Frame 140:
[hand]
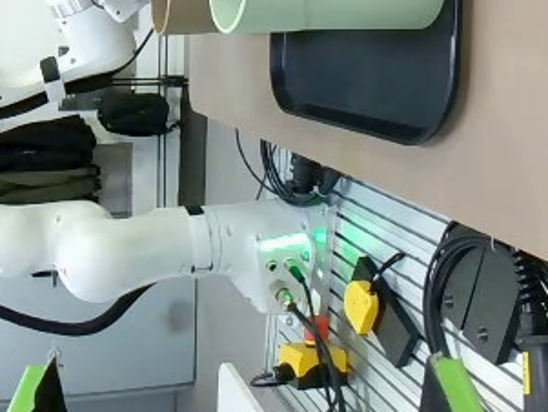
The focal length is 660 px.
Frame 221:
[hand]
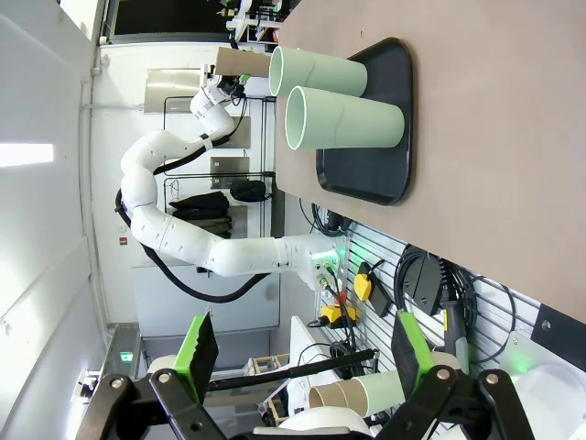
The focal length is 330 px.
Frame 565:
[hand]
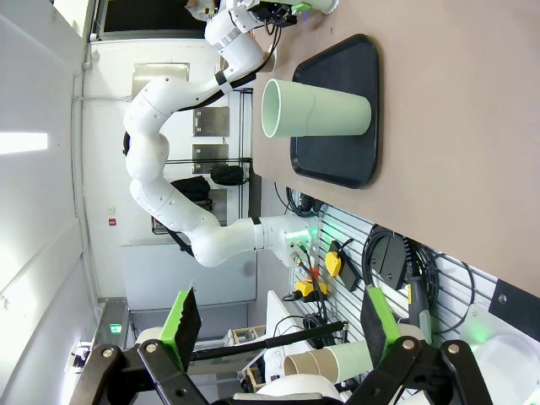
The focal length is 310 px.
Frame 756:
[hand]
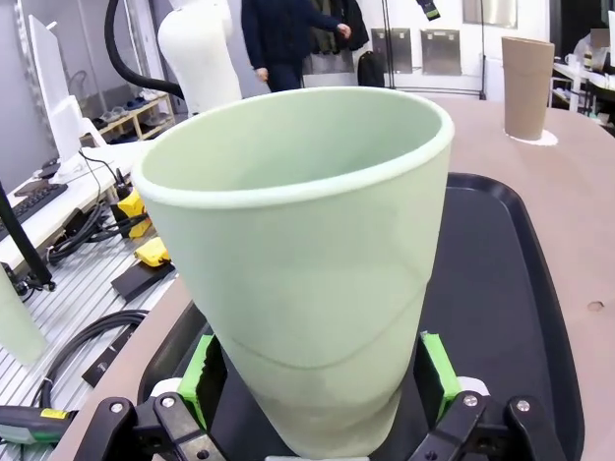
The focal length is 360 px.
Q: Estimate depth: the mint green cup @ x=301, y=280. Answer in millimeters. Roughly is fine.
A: 70
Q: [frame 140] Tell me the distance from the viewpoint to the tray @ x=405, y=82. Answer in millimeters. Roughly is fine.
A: 523
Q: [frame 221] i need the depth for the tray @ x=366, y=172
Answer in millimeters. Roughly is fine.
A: 570
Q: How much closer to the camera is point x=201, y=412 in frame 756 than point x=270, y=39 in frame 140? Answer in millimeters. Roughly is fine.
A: 682
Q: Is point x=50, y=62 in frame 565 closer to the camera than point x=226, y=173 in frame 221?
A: Yes
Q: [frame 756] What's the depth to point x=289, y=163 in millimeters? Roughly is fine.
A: 137
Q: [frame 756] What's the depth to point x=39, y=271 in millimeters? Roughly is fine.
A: 417
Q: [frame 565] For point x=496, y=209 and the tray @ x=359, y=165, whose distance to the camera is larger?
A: tray @ x=359, y=165
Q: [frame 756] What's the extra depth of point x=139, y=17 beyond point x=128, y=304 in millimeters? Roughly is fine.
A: 2526
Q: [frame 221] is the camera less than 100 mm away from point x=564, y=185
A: No
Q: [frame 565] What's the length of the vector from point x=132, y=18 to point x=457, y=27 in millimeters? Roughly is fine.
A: 4917
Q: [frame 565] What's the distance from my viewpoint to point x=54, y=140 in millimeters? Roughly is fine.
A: 2860
